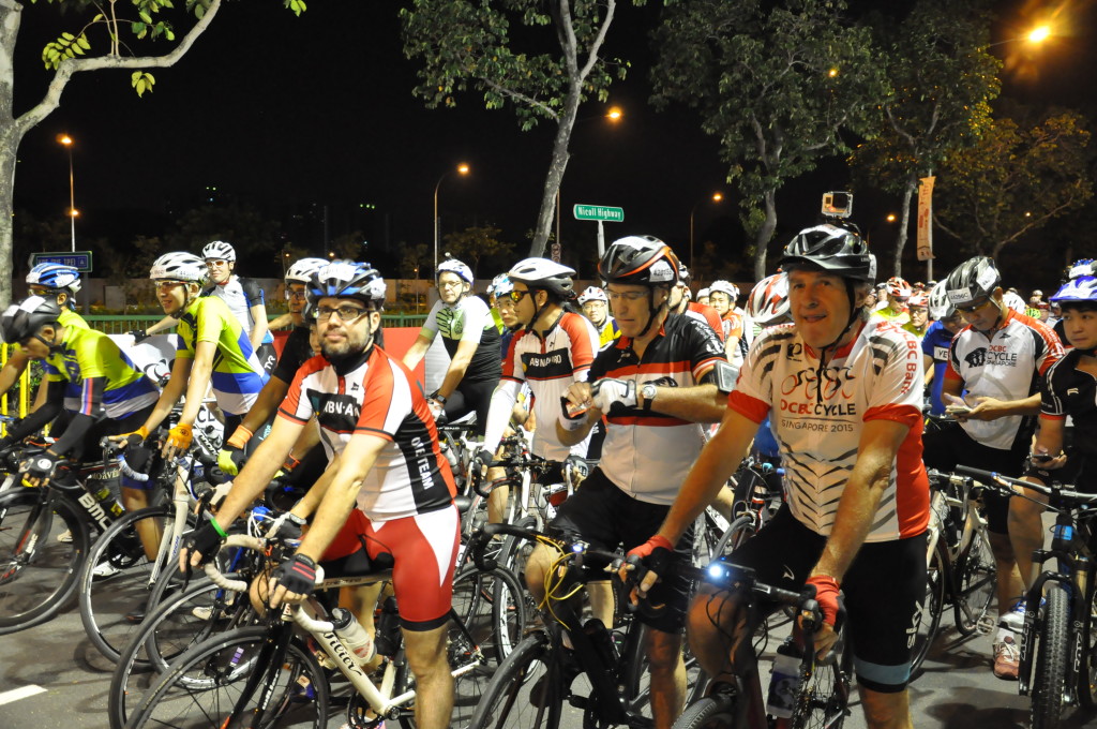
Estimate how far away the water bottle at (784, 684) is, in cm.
272.1
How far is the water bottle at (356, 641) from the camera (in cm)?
355.1
